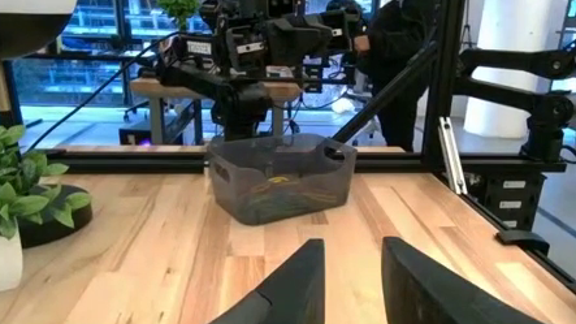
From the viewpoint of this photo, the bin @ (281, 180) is 56 centimeters away.
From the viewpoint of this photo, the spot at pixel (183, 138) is 286 centimeters away.
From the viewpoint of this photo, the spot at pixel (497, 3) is 340 centimeters away.
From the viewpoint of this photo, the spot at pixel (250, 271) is 46 centimeters away.
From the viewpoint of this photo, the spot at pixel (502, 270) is 46 centimeters away.
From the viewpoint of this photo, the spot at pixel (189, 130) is 296 centimeters away.
